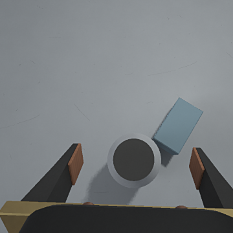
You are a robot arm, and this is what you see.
* **camera-to-block at [177, 127] distance:** 20.5 cm
* **the bottle at [134, 160] camera depth:** 12.9 cm
* **farther from lens, point [140, 149] or point [181, 8]:** Point [181, 8]
* **point [40, 19] rearward offset from point [187, 85]:** 5.3 cm
* **depth at point [116, 117]:** 25.3 cm
* **point [123, 38] distance to camera:** 28.2 cm
